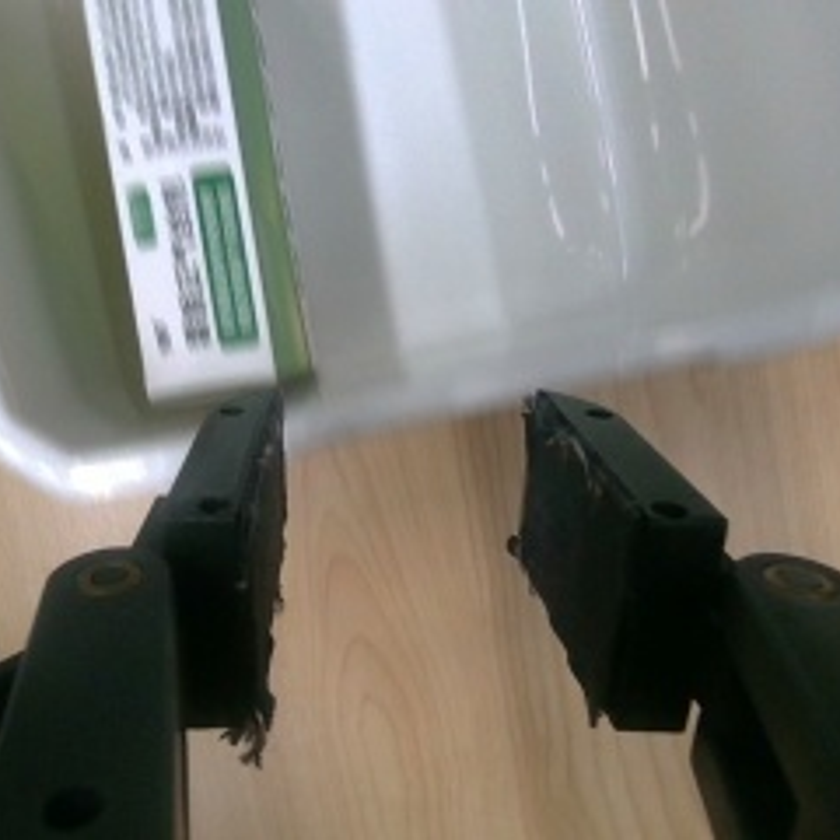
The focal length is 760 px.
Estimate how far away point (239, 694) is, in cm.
8.2
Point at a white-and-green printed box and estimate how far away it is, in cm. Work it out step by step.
Position in the image: (176, 50)
Edge pixels: (117, 204), (276, 177)
Span in pixels = sqrt((276 - 117)**2 + (204 - 177)**2) = 161 px
Physical span ~ 4.0 cm
Distance from the camera = focal length * physical span / span in pixels = 760 * 4.0 / 161 = 18.9 cm
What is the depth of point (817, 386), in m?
0.248
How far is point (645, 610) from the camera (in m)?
0.079
